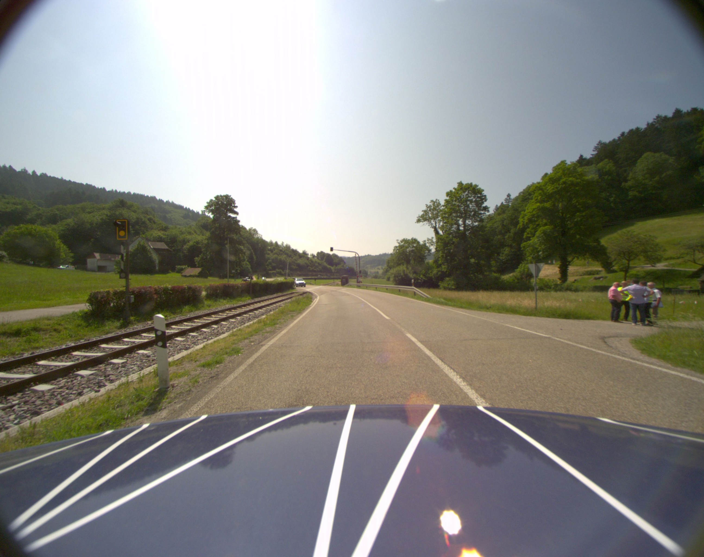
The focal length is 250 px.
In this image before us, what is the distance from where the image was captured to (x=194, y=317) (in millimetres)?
12207

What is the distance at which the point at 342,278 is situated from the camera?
57.6 metres

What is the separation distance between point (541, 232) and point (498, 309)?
112ft

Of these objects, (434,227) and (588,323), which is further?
(434,227)

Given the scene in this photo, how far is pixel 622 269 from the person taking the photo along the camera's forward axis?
49.1 m

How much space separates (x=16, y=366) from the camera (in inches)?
215

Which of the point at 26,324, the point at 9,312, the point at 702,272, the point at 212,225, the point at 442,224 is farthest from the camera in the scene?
the point at 212,225

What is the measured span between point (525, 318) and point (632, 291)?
15.1ft

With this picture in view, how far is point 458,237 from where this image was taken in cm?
3986

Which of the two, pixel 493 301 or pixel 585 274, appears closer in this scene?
pixel 493 301

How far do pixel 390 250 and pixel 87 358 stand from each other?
60915mm

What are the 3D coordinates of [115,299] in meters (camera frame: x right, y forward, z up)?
(-10.23, 10.62, -0.76)

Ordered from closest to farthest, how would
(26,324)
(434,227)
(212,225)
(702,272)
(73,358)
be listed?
(73,358) < (26,324) < (702,272) < (434,227) < (212,225)

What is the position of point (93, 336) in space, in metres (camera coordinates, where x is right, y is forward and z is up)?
(-9.19, 8.76, -1.97)

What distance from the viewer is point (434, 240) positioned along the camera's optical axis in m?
51.1

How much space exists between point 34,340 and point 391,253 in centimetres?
5965

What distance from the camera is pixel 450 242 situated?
41.6 m

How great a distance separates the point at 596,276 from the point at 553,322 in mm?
61427

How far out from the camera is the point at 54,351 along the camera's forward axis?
280 inches

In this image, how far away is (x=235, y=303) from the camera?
18002 millimetres

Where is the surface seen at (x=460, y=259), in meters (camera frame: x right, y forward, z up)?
(18.57, 42.95, 3.86)

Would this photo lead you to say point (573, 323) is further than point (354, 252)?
No

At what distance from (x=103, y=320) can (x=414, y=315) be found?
12498 millimetres
